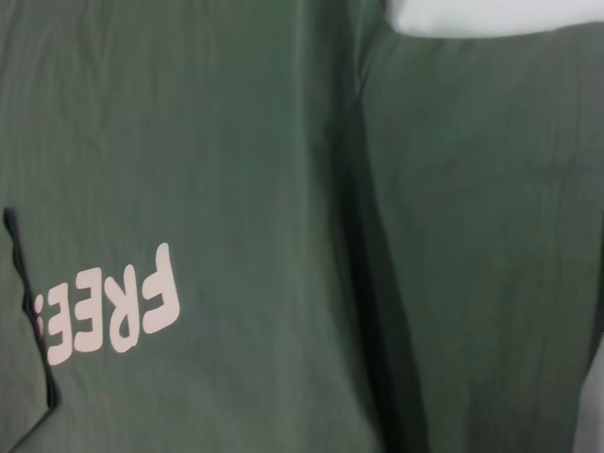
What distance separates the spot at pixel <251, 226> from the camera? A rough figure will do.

28 cm

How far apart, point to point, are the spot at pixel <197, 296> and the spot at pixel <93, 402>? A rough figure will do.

12 cm

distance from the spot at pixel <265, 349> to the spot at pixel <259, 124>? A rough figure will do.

11 cm

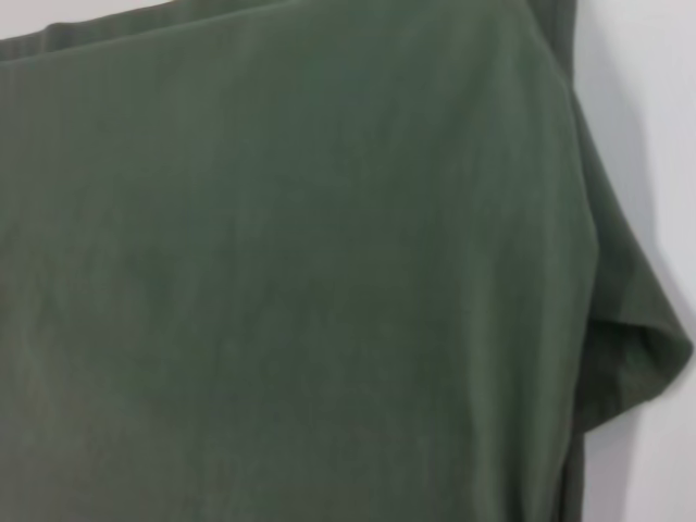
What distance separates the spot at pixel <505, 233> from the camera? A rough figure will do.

22 cm

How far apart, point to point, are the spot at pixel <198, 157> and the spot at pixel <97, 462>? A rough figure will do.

13 cm

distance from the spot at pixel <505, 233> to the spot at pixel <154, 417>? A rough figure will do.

14 cm

